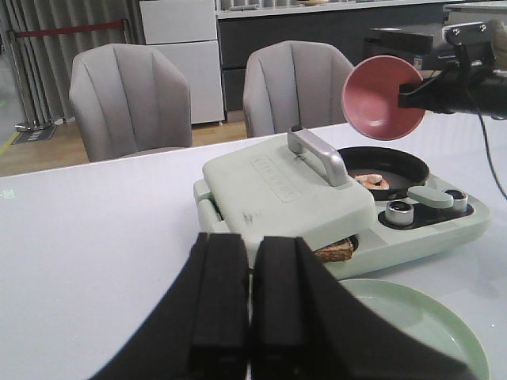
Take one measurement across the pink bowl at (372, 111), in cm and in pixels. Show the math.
Actual span ≈ 12.5 cm
Opposite edges: (379, 55), (385, 139)
Span in the image = √((385 − 379)² + (139 − 55)²) = 84 px
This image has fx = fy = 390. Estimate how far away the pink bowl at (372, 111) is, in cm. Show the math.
Depth = focal length × actual span ÷ span in the image = 390 × 12.5 ÷ 84 = 58.0 cm
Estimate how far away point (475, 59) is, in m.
0.494
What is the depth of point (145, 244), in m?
0.592
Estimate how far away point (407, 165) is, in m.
0.639
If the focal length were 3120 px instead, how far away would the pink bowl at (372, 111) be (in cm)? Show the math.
Depth = focal length × actual span ÷ span in the image = 3120 × 12.5 ÷ 84 = 464.3 cm
